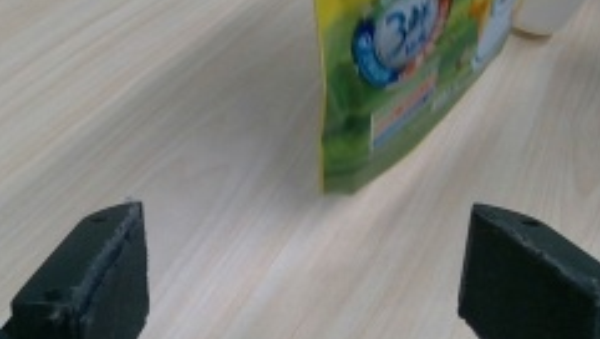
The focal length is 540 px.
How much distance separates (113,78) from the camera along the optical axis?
0.30 metres

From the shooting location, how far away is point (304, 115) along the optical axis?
1.014ft

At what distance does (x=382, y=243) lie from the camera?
0.26m

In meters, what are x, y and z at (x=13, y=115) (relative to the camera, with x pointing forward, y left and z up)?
(0.275, 0.151, 0.028)

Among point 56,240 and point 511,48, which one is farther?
point 511,48

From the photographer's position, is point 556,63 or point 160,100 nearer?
point 160,100

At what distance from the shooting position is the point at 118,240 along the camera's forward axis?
84 millimetres

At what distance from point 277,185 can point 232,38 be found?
0.12m

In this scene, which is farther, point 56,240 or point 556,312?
point 56,240

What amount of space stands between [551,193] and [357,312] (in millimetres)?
136

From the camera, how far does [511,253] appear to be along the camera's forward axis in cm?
8.9

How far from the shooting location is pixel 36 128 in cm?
27.2

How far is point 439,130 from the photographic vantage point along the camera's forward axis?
0.32m

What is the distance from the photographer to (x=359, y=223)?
0.27m

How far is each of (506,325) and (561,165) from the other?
9.96 inches

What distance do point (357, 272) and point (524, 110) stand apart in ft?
0.54

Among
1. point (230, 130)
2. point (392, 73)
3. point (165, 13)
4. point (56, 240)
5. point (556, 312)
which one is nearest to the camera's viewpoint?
point (556, 312)

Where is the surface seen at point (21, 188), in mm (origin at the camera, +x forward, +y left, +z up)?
(247, 133, -9)

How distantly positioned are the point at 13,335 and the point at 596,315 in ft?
0.24

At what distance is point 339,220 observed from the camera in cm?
26.5

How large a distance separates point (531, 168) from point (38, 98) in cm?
27.3

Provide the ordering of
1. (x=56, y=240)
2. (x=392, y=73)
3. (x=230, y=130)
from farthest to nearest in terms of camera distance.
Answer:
1. (x=230, y=130)
2. (x=56, y=240)
3. (x=392, y=73)

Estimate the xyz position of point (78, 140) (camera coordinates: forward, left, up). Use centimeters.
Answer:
(27.1, 11.4, 1.5)
